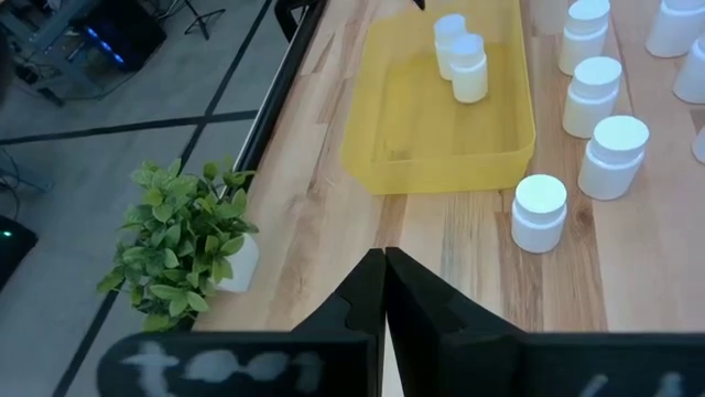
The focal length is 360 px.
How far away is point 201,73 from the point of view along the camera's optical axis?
2349mm

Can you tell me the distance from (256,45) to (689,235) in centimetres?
244.3

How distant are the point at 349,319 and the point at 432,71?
483mm

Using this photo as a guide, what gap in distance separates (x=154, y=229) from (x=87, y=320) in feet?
5.281

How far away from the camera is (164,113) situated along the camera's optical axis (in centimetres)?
223.2

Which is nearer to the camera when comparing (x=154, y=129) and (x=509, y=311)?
(x=509, y=311)

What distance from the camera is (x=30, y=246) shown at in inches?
75.23

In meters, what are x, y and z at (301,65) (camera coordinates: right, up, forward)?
(-0.092, 0.232, 0.607)

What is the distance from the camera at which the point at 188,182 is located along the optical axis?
1.079ft

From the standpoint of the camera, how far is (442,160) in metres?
0.334

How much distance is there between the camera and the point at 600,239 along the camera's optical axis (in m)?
0.306

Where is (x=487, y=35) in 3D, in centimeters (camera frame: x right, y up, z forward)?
(17.5, 21.9, 46.8)

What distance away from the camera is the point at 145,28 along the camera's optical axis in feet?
8.653

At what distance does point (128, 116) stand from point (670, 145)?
2788 millimetres

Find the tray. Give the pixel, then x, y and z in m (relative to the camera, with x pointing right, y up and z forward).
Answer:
(442,121), at (0.106, 0.098, 0.435)

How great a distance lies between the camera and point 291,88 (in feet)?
1.909

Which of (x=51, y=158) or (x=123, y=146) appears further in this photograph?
(x=51, y=158)

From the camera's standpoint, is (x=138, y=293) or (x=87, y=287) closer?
(x=138, y=293)
